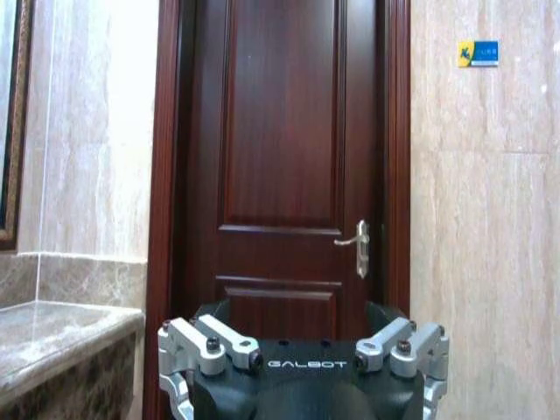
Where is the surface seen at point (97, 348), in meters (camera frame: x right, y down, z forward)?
(-0.452, 0.248, 0.678)

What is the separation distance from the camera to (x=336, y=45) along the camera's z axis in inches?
41.07

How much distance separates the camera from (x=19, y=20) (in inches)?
34.15

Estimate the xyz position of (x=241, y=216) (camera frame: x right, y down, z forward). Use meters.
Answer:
(-0.154, 0.013, 1.017)

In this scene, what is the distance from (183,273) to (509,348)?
3.448 feet

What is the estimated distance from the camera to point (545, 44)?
907mm

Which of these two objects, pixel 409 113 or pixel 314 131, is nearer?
pixel 409 113

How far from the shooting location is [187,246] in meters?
1.014

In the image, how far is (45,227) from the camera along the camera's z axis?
942 mm

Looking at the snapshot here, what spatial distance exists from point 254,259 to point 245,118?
387mm

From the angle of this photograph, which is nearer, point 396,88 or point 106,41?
point 396,88

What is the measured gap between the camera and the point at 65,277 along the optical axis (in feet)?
2.990

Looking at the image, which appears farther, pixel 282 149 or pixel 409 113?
pixel 282 149

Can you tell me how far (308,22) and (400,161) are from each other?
521 millimetres

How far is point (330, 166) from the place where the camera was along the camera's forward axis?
1.015 metres

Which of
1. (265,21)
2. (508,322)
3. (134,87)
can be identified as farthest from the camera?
(265,21)

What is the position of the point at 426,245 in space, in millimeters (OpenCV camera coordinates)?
(441, 79, 882)

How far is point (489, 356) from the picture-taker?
0.851 m

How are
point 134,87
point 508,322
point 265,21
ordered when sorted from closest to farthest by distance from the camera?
1. point 508,322
2. point 134,87
3. point 265,21

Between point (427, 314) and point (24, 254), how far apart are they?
1.255 m

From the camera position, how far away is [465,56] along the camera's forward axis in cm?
91.8

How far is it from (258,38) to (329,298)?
0.762 m

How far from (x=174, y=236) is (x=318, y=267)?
1.611ft
